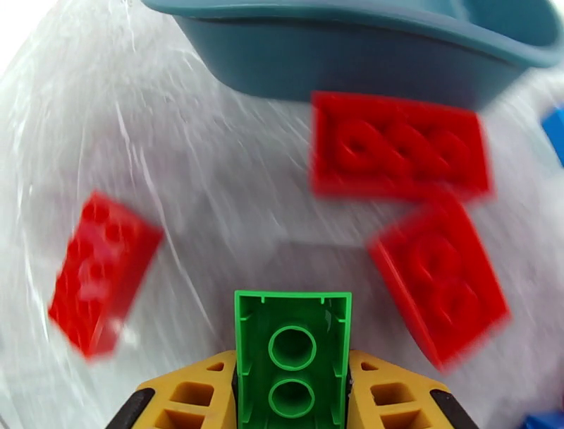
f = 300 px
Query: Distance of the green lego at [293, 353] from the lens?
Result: Depth: 7.8 cm.
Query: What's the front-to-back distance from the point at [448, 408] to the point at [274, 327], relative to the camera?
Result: The gap is 2.8 cm.
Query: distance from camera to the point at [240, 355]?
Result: 7.1 cm from the camera.
